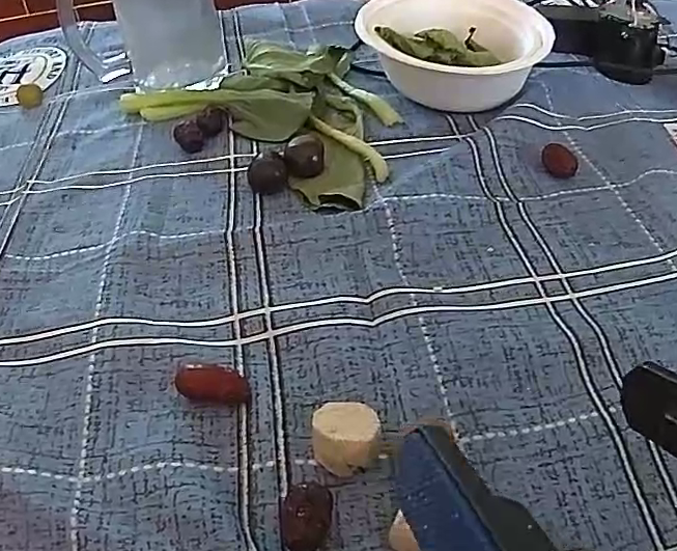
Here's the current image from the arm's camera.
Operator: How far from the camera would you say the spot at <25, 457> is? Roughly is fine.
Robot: 24 cm, roughly.
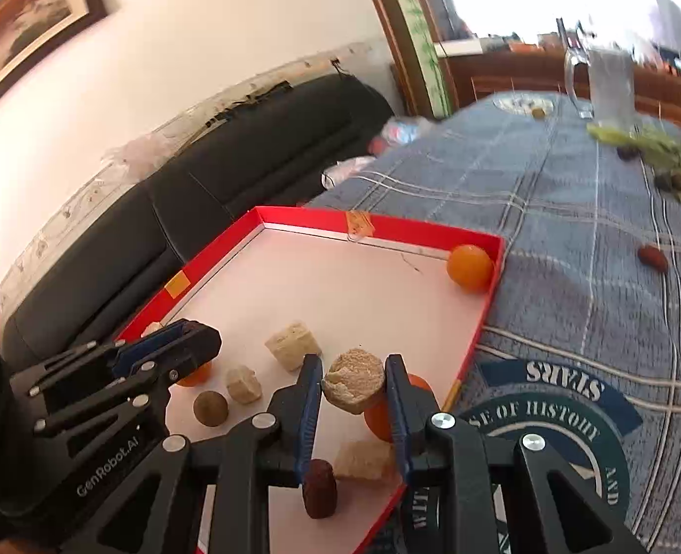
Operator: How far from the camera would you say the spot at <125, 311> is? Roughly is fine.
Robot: 75 cm, roughly.
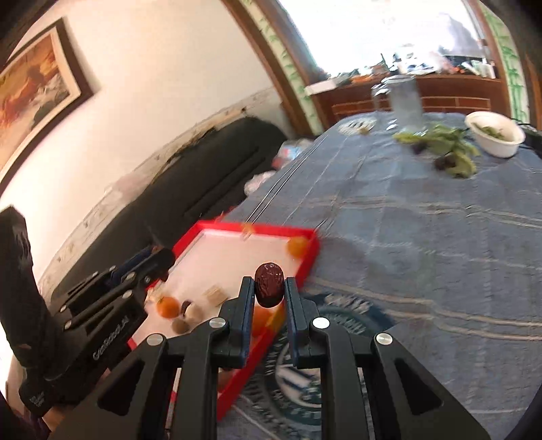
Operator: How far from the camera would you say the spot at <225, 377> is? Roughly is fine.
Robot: 16 cm, roughly.
